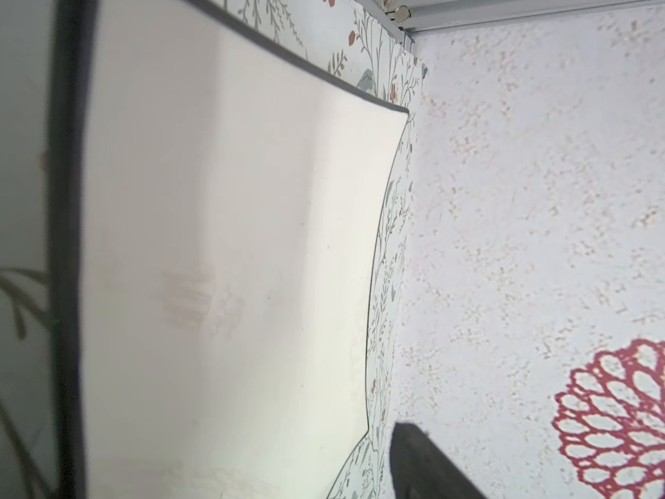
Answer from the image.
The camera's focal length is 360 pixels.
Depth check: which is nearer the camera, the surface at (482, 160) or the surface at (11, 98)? The surface at (11, 98).
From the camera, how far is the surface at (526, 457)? 48 cm.
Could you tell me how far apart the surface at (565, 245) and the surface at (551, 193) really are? 5 cm.
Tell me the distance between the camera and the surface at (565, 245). 42 cm.
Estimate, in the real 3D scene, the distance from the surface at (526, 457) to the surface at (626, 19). 44 cm.
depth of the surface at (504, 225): 43 cm.
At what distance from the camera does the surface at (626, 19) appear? 36 cm.
